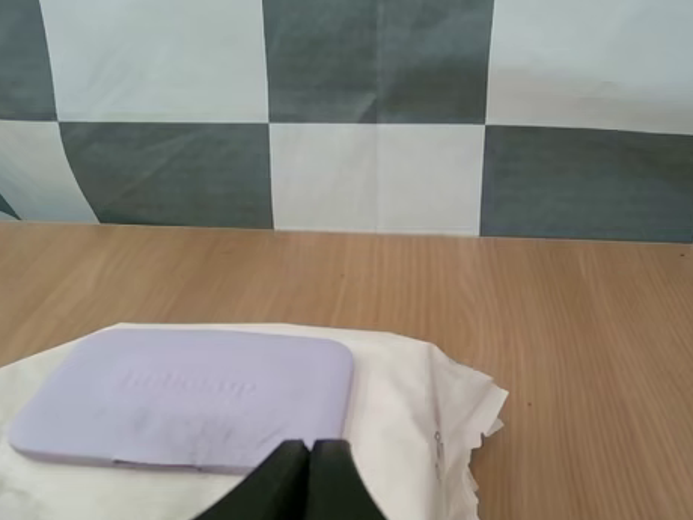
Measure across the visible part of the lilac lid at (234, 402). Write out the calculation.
True size ≈ 10.9 cm
Endpoints: (37, 390), (347, 409)
Size in pixels = √((347 − 37)² + (409 − 390)²) = 311 px
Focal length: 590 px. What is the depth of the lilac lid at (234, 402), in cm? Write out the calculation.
Depth = focal length × true size ÷ size in pixels = 590 × 10.9 ÷ 311 = 20.7 cm
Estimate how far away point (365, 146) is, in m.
0.42
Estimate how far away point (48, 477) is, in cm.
18.0
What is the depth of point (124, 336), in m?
0.23
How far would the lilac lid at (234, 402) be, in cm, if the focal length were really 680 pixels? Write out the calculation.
Depth = focal length × true size ÷ size in pixels = 680 × 10.9 ÷ 311 = 23.8 cm
